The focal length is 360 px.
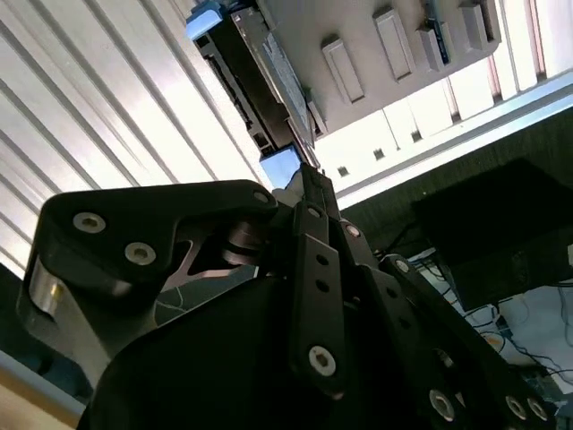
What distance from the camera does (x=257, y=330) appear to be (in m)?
0.07

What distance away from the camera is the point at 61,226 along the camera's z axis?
0.07 m

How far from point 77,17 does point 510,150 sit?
1307 mm

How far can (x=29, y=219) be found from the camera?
39.5cm

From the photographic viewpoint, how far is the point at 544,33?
298 mm

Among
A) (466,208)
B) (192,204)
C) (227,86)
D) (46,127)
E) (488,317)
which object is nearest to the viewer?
(192,204)

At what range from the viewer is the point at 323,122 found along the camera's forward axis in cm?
30.8

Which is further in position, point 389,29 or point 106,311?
point 389,29

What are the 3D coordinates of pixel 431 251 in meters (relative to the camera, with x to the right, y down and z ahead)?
(0.479, 0.128, 1.156)

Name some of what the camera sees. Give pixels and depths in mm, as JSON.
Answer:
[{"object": "disk", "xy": [258, 82], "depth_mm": 173}]

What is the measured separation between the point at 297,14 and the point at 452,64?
14.0cm

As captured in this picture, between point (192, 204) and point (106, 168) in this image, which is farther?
point (106, 168)

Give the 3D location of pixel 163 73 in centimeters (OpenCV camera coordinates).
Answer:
(-11.0, -12.5, 31.7)

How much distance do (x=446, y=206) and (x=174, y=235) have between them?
1291mm

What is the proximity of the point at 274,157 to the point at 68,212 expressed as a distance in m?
0.12

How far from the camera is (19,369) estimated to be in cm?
65.8

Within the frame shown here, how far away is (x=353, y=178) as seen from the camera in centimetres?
37.3

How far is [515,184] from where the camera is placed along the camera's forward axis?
1.13 metres
